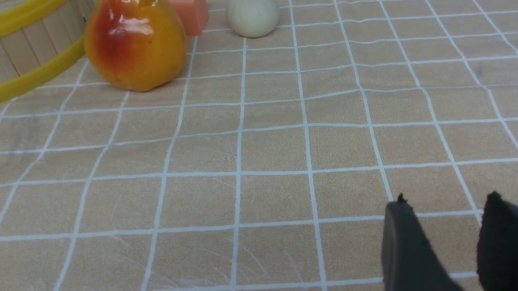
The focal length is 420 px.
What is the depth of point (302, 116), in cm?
32.7
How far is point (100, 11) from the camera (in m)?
0.323
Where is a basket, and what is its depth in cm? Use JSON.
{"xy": [32, 1], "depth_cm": 35.0}
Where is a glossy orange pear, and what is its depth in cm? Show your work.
Position in the image: (136, 39)
Opposite edges: (91, 64), (169, 2)
Size in pixels = sqrt((169 - 91)^2 + (64 - 2)^2) = 100 px
True size: about 7.9 cm
Depth = focal length * true size / size in pixels = 420 * 7.9 / 100 = 33.2 cm
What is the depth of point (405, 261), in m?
0.086
